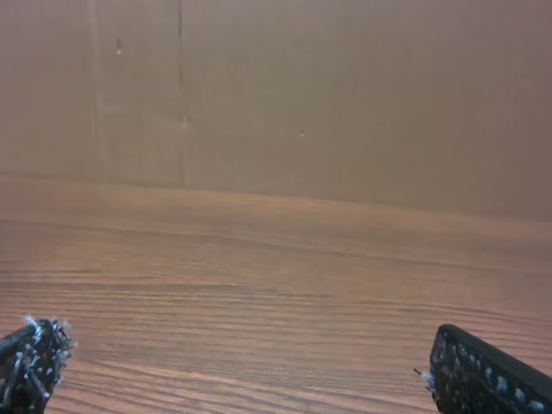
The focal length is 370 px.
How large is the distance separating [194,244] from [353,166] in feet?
0.957

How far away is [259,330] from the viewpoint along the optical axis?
35.1 centimetres

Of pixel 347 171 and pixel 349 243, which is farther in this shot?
pixel 347 171

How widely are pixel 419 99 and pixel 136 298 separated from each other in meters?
0.479

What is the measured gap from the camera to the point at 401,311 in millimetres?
393

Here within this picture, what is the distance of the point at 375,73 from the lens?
556 millimetres

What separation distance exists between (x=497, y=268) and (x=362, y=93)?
0.300 meters

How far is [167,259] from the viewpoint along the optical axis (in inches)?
17.45

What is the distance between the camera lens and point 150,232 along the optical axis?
49.6cm

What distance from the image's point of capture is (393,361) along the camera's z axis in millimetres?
331

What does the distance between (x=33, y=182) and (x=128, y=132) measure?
0.631 ft

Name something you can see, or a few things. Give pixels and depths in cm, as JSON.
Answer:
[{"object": "plain brown wall", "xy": [349, 93], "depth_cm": 57.0}]

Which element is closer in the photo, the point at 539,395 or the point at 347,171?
the point at 539,395

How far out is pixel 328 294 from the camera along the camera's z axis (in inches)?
15.99

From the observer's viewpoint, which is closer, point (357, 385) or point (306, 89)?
point (357, 385)

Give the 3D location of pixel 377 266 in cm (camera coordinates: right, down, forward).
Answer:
(12.3, 7.2, 46.5)

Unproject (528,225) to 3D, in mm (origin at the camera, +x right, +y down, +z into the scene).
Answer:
(389, 29, 598)

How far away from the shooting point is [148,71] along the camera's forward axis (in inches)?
22.39
